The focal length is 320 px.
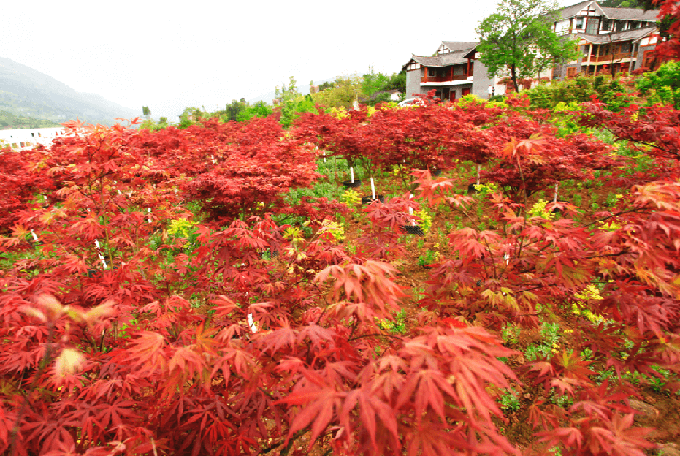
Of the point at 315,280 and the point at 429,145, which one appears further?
the point at 429,145

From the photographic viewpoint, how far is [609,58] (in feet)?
114

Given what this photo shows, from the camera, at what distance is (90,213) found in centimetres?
355

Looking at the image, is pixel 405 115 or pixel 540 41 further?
pixel 540 41

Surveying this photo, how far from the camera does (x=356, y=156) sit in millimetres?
9210

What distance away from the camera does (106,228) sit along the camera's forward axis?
3205 millimetres

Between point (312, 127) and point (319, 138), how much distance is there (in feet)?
4.25

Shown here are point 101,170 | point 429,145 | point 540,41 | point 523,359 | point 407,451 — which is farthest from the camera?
point 540,41

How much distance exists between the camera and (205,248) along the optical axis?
10.3 ft

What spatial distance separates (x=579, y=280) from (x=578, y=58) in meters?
40.5

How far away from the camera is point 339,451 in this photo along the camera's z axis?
1503mm

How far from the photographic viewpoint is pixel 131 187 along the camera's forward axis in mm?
4129

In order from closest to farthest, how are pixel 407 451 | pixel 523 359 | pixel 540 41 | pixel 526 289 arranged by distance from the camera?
1. pixel 407 451
2. pixel 526 289
3. pixel 523 359
4. pixel 540 41

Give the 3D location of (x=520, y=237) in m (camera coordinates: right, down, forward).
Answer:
(1.40, 0.07, 2.55)

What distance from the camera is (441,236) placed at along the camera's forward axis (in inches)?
273

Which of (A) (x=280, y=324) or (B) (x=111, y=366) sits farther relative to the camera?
(A) (x=280, y=324)

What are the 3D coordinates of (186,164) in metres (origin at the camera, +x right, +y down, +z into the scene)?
(-4.06, -1.67, 8.20)

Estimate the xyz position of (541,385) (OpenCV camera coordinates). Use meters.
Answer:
(1.40, 1.10, 2.29)

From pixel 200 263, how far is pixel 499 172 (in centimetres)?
546

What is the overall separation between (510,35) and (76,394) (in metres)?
34.7

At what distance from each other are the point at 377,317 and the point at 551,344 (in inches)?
152

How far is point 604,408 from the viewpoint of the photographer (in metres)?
1.63

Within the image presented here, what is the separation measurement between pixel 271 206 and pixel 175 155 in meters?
4.63
